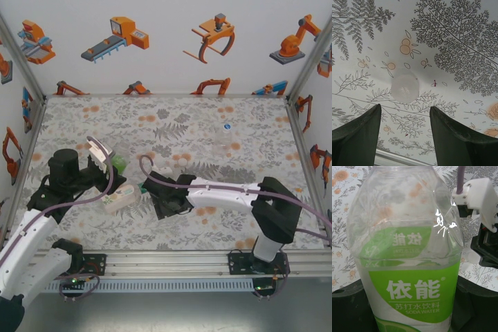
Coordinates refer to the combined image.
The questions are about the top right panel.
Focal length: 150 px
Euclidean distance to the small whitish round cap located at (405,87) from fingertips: 0.035 metres.
